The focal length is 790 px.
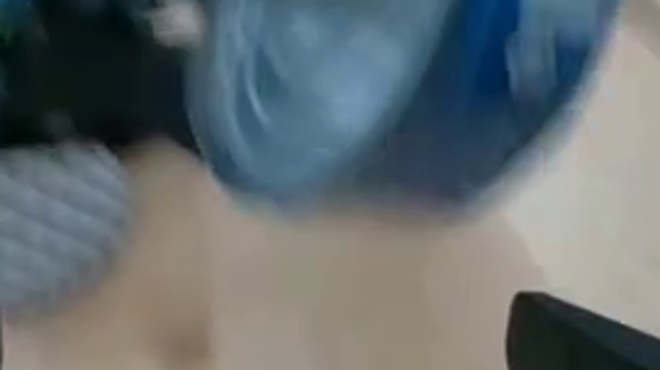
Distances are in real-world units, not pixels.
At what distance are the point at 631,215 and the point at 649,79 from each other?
87mm

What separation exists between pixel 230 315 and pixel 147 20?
211 mm

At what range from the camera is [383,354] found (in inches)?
12.84

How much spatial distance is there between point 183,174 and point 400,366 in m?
0.215

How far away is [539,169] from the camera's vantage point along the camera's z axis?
1.230 feet

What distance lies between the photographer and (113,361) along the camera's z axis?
0.379 meters

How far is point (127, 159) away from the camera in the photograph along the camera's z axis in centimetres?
52.1

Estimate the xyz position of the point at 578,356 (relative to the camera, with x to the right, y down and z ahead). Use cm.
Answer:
(2.8, 2.0, 9.7)

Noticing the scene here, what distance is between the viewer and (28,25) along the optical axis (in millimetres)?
199

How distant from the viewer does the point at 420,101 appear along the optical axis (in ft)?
0.389

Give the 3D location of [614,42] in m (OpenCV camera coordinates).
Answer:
(0.137, -0.070, 0.422)

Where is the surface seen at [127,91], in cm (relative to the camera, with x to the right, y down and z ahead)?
(-5.3, -2.5, 20.3)

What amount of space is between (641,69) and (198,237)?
0.232m

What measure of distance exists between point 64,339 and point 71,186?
0.272ft

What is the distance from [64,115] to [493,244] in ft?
0.668

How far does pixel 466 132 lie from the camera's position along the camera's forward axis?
0.124 metres

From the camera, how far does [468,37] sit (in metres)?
0.117

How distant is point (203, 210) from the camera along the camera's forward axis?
44.5 cm
